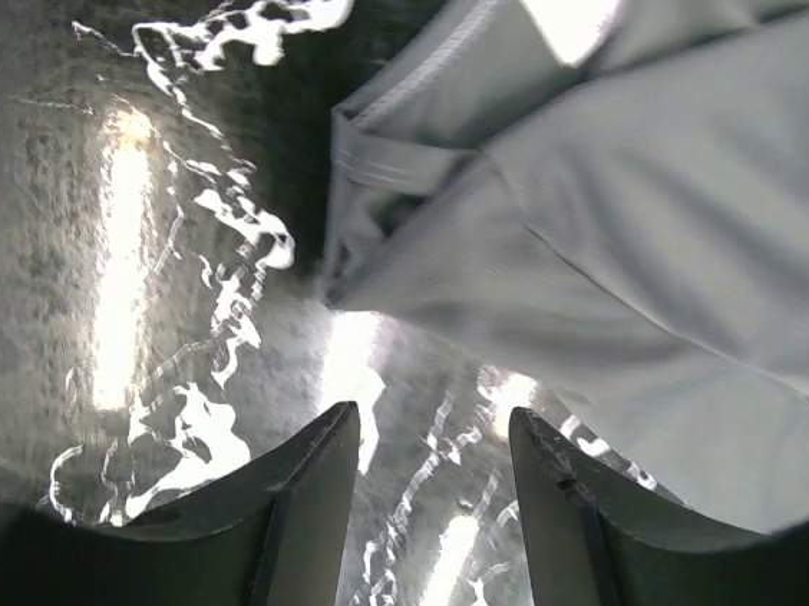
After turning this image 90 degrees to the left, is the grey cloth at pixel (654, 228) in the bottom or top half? top
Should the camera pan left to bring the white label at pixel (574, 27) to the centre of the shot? no
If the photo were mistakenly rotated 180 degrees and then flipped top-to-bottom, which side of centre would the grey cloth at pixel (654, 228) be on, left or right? left
